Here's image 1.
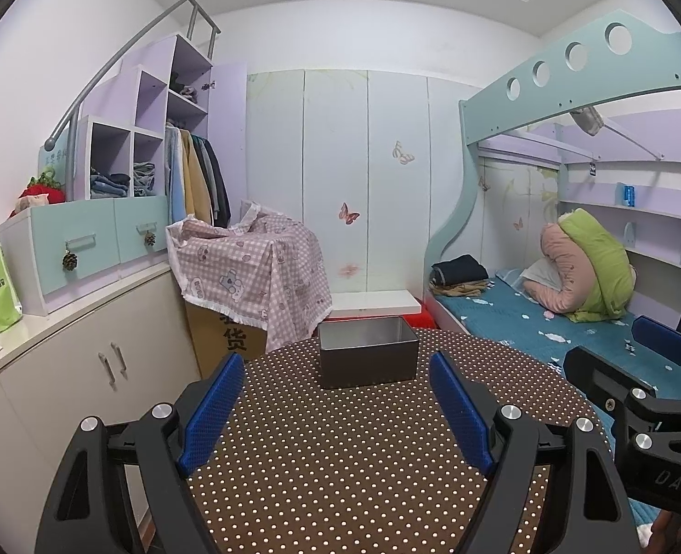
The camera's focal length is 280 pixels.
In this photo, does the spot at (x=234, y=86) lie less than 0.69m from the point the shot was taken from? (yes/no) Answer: No
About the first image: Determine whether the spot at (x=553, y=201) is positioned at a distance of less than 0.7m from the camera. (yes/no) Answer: No
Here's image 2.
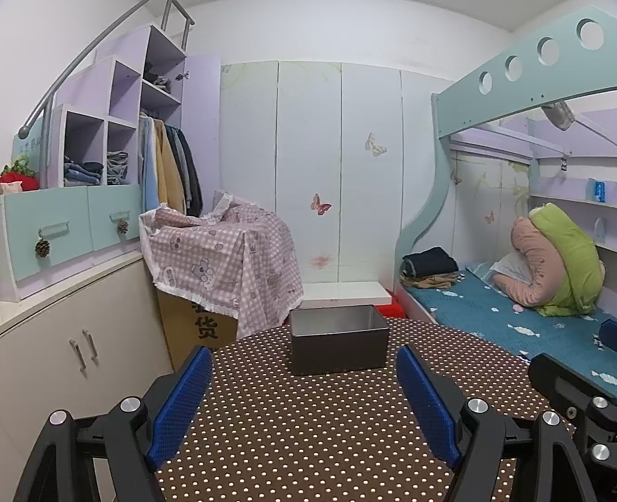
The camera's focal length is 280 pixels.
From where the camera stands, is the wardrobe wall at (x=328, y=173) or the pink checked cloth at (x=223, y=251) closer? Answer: The pink checked cloth
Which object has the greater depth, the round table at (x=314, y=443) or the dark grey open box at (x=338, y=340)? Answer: The dark grey open box
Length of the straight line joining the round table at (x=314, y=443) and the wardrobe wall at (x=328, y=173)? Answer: ~1.63m
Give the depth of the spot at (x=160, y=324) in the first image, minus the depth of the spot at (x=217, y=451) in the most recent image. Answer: 0.68m
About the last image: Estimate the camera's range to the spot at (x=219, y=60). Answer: ~1.48m
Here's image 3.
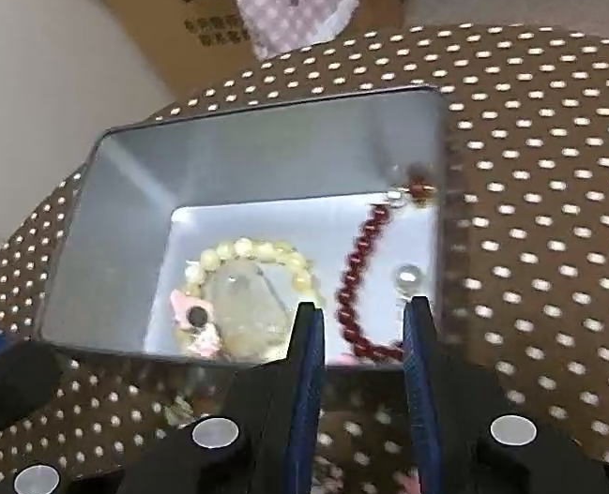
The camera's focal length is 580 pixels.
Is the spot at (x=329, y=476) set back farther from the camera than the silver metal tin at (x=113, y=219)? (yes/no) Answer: No
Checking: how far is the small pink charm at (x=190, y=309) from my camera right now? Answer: ~0.25m
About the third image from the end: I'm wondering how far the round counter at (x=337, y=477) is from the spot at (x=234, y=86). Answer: ~1.96m
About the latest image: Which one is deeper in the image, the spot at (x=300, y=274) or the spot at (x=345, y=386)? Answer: The spot at (x=300, y=274)
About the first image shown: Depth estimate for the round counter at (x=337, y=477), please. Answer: ~0.24m
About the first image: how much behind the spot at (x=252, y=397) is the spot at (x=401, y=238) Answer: ~1.42m
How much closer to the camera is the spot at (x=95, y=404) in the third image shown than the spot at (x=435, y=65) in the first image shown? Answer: 1.22m
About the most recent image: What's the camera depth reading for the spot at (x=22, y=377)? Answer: ~0.14m
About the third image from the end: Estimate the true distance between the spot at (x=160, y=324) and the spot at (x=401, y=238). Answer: ~1.46m
